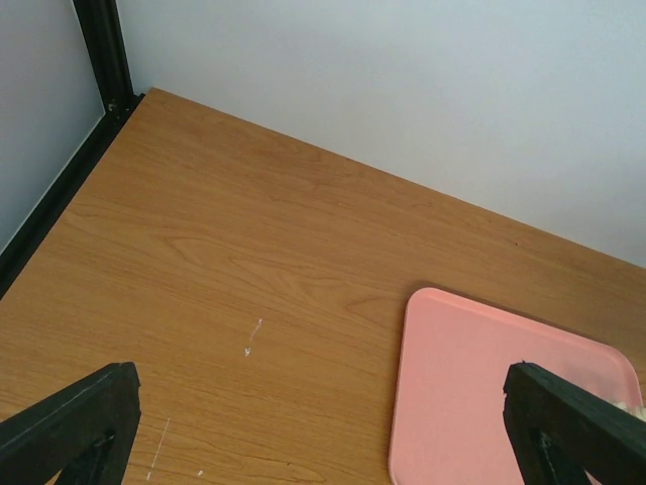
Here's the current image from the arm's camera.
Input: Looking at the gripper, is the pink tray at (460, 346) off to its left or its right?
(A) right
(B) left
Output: (A)
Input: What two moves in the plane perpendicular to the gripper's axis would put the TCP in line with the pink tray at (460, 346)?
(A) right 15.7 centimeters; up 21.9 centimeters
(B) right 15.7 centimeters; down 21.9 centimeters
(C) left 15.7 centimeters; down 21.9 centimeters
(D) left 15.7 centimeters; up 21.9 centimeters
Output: (B)
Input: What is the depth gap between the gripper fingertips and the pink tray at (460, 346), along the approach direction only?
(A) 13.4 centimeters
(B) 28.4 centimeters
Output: (B)
